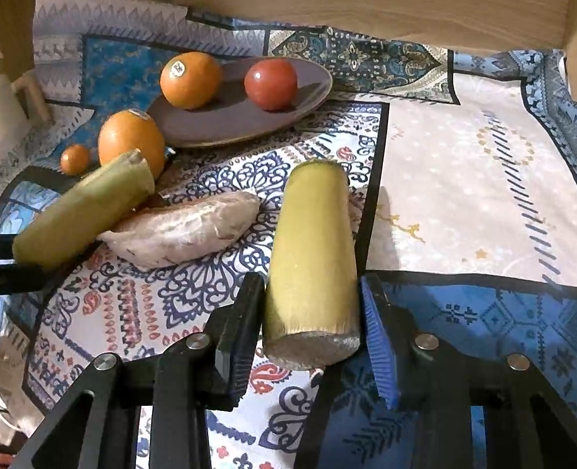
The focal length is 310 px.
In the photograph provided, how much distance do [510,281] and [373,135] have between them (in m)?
0.16

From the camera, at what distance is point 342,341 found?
0.319 ft

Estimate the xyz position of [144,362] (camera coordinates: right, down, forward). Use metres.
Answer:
(-0.041, 0.037, 0.077)

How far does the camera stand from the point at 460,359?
6.8 cm

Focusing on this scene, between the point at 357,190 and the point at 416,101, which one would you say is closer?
the point at 357,190

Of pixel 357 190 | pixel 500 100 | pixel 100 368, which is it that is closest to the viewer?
pixel 100 368

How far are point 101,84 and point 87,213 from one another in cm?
31.1

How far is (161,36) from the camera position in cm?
31.6

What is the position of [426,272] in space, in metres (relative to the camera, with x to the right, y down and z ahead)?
(0.063, 0.018, 0.133)

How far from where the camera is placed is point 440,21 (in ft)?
0.89

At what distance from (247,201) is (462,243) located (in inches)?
4.59

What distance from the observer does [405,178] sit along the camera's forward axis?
192mm

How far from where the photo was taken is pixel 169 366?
0.07m

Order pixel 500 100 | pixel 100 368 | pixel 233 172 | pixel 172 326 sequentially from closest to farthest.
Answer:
1. pixel 100 368
2. pixel 172 326
3. pixel 233 172
4. pixel 500 100

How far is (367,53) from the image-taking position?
317mm

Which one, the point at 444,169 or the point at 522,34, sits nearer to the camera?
the point at 444,169

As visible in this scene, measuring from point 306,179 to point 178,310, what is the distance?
0.09 m

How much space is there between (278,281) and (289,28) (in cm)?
35.7

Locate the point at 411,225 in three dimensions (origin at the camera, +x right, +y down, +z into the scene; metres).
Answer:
(0.066, -0.004, 0.159)

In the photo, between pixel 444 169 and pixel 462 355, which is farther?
pixel 444 169

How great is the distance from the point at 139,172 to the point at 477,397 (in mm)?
189

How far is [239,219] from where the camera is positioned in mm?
163

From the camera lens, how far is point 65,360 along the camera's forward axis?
0.12 metres
